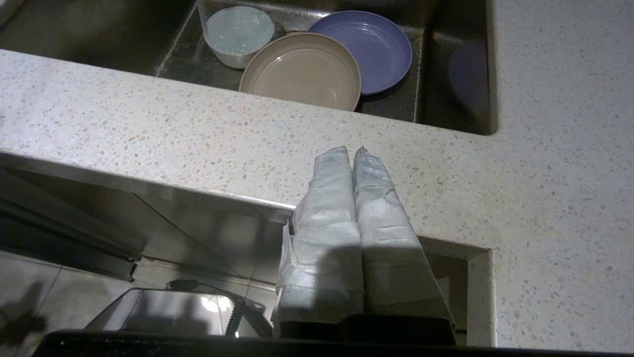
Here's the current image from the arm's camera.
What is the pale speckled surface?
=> It is a countertop.
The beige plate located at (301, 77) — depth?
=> Close to 53.0 cm.
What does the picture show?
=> A gripper with wrapped fingers is over a pale speckled counter, with dishes in the sink beyond it.
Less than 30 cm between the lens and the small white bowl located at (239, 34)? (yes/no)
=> no
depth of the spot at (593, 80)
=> Estimated at 29.7 cm.
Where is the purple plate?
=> The purple plate is in the sink, partly under the beige plate.
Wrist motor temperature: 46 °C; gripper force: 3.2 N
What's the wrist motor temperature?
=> 46 °C
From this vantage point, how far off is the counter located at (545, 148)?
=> About 26.3 cm.
